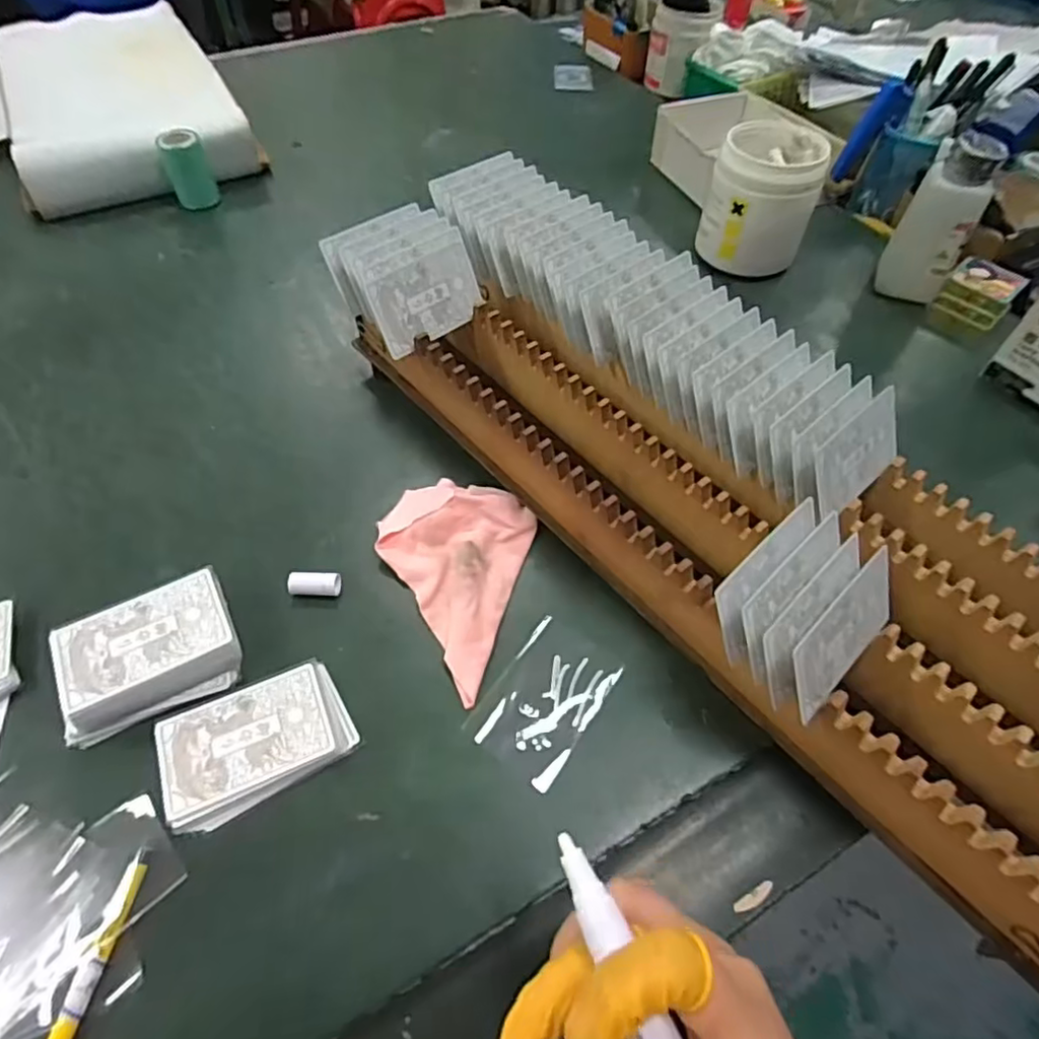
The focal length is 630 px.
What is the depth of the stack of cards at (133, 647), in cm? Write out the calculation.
Endpoints: (58, 701), (234, 627)
Real size ≈ 10.8 cm
Size in the image = √((234 - 58)² + (701 - 627)²) = 191 px
Depth = focal length · real size / size in the image = 630 · 10.8 / 191 = 35.6 cm
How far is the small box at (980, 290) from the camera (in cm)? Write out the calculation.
Endpoints: (946, 279), (1011, 308)
Real size ≈ 6.4 cm
Size in the image = √((1011 - 946)² + (308 - 279)²) = 71 px
Depth = focal length · real size / size in the image = 630 · 6.4 / 71 = 56.8 cm
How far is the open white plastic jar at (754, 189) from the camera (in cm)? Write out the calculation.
Endpoints: (787, 120), (734, 277)
Real size ≈ 15.3 cm
Size in the image = √((787 - 734)² + (277 - 120)²) = 166 px
Depth = focal length · real size / size in the image = 630 · 15.3 / 166 = 58.1 cm
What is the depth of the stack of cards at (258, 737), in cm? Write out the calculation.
Endpoints: (160, 794), (351, 718)
Real size ≈ 11.1 cm
Size in the image = √((351 - 160)² + (794 - 718)²) = 206 px
Depth = focal length · real size / size in the image = 630 · 11.1 / 206 = 33.9 cm
